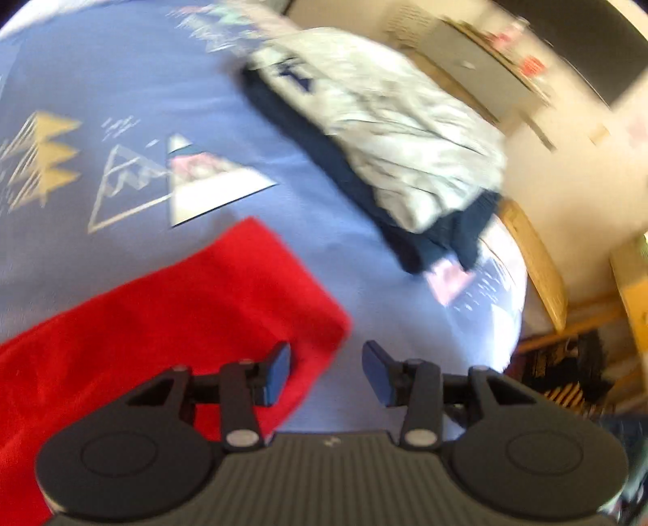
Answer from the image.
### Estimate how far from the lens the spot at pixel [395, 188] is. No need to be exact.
25 centimeters.

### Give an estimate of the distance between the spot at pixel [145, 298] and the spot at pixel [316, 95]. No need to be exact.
24 centimeters.

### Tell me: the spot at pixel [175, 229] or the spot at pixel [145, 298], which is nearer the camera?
The spot at pixel [145, 298].

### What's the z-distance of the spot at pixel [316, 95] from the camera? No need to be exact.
26 centimeters.

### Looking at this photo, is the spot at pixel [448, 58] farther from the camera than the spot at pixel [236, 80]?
Yep.

